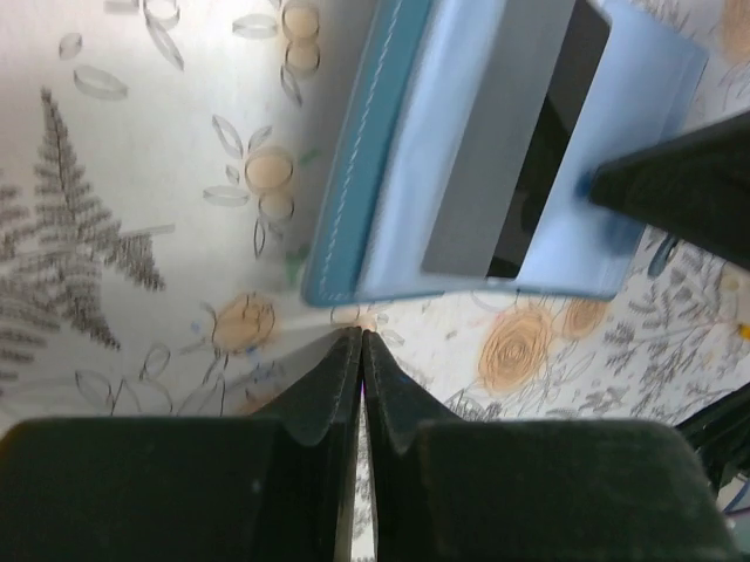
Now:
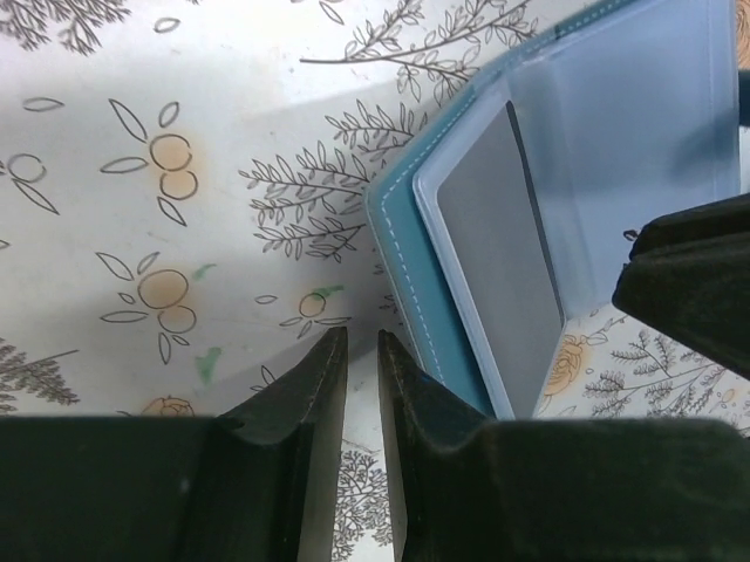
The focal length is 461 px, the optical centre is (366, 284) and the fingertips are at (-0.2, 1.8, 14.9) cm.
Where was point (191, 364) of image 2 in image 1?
[281, 260]
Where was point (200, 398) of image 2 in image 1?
[283, 301]
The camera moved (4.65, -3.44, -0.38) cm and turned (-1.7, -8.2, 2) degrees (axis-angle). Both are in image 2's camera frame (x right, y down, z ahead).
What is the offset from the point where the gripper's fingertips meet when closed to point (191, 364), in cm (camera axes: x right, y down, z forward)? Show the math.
In image 1: (281, 260)
Lens distortion: small
Corrected for the turn = (281, 260) rotated by (1.7, 8.2, -2) degrees = (347, 249)
Disparity in x = 347 - 191 = 156 px
Pixels from centre = 347 - 366 = -19 px
Depth = (focal length * move right - pixels from centre * move ahead) / disparity = (461 * 4.65 - (-19) * (-0.38)) / 156 = (2143.65 - 7.22) / 156 = 2136.43 / 156 = 13.7 cm
Right of the camera = (x - centre x) * depth / focal length = (191 - 366) * 13.7 / 461 = -5.2 cm
Down from the camera = (y - centre y) * depth / focal length = (364 - 284) * 13.7 / 461 = 2.4 cm
From the fingertips = (right, down, depth) - fingertips = (-5.2, 2.4, 13.7) - (-0.2, 1.8, 14.9) = (-5.0, 0.6, -1.2) cm
Between the fingers? no
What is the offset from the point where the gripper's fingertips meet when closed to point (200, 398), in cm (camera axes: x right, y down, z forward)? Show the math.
In image 1: (283, 301)
Lens distortion: small
Corrected for the turn = (283, 301) rotated by (1.7, 8.2, -2) degrees = (350, 289)
Disparity in x = 350 - 200 = 150 px
Pixels from centre = 350 - 366 = -16 px
Depth = (focal length * move right - pixels from centre * move ahead) / disparity = (461 * 4.65 - (-16) * (-0.38)) / 150 = (2143.65 - 6.08) / 150 = 2137.57 / 150 = 14.3 cm
Right of the camera = (x - centre x) * depth / focal length = (200 - 366) * 14.3 / 461 = -5.1 cm
Down from the camera = (y - centre y) * depth / focal length = (398 - 284) * 14.3 / 461 = 3.5 cm
From the fingertips = (right, down, depth) - fingertips = (-5.1, 3.5, 14.3) - (-0.2, 1.8, 14.9) = (-4.9, 1.7, -0.6) cm
Between the fingers? maybe
